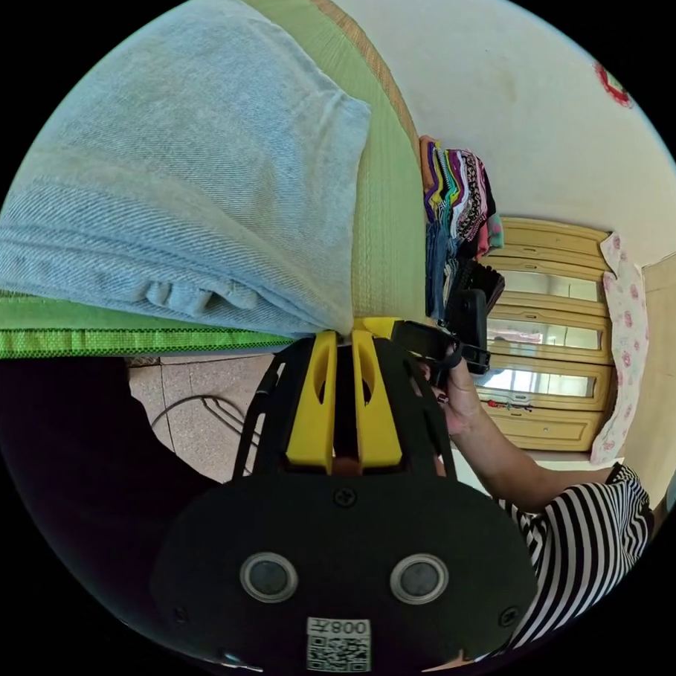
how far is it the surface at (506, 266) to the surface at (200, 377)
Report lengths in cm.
231.7 cm.
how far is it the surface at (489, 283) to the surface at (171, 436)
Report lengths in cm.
185.6 cm.
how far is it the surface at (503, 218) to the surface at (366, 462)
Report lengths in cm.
233.5 cm.
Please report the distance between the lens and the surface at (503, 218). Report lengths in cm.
139.1 cm.
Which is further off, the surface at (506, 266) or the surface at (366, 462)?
The surface at (506, 266).
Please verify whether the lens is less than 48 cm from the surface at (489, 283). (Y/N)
N.
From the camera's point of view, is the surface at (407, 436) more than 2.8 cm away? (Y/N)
Y.
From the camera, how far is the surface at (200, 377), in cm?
74.0 cm.
